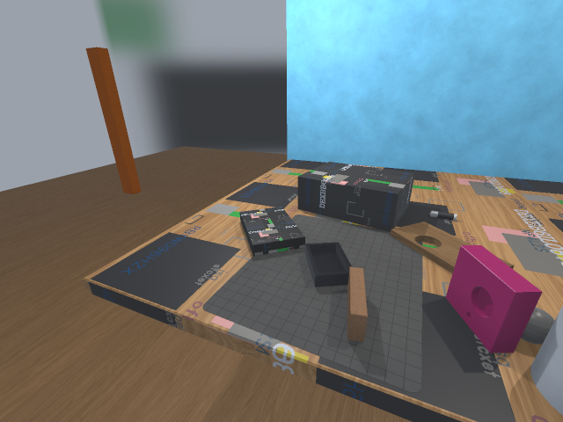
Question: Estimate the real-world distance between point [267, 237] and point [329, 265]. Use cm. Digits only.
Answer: 12.0

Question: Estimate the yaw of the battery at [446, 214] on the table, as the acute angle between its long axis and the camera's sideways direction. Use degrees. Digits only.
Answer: 26

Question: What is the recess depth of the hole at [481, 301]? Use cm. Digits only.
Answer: 0.8

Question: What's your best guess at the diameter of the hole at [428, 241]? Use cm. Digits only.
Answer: 4.4

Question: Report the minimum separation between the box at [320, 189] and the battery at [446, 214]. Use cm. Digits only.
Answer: 5.1

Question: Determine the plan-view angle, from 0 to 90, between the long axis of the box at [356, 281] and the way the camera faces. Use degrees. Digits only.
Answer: 13

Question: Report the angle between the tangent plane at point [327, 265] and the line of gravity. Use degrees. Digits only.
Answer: 90

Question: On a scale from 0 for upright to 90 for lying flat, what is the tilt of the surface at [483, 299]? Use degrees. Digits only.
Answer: 1

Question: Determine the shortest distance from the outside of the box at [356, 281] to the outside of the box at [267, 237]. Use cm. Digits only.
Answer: 12.7

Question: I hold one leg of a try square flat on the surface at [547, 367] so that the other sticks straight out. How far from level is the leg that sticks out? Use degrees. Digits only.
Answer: 0

